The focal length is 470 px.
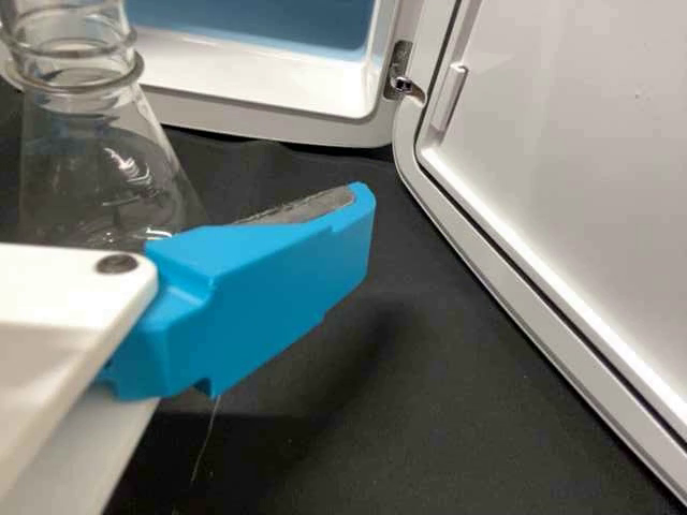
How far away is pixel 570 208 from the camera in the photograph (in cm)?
19.3

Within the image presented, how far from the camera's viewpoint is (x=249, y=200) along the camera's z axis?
267mm

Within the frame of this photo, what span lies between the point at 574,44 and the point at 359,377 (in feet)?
0.51

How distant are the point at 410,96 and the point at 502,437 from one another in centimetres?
18.6

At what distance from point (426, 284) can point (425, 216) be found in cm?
5.8

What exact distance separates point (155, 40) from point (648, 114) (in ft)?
1.05

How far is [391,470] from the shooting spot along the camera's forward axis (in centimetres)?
17.1

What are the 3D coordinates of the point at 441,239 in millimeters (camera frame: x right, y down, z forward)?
(59, -11, 270)

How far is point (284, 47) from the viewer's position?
363mm

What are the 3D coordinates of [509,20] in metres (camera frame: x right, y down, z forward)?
(0.074, -0.103, 0.205)

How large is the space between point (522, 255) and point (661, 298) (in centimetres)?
5.8

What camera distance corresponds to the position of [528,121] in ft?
0.67

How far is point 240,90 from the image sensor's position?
0.30 metres

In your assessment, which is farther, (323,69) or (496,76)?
(323,69)

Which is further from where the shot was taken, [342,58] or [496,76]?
[342,58]

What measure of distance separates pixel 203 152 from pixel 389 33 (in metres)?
0.13

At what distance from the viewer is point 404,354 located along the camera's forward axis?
0.21 metres

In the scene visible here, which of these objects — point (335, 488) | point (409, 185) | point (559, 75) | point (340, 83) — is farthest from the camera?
point (340, 83)

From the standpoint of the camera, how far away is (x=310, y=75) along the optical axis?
1.106 ft

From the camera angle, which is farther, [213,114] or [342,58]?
[342,58]

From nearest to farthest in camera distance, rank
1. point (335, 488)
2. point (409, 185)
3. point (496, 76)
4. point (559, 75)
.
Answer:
1. point (335, 488)
2. point (559, 75)
3. point (496, 76)
4. point (409, 185)

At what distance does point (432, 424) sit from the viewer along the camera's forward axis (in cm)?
18.6

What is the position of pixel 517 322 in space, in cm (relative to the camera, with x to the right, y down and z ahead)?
(8.5, 3.1, 22.4)
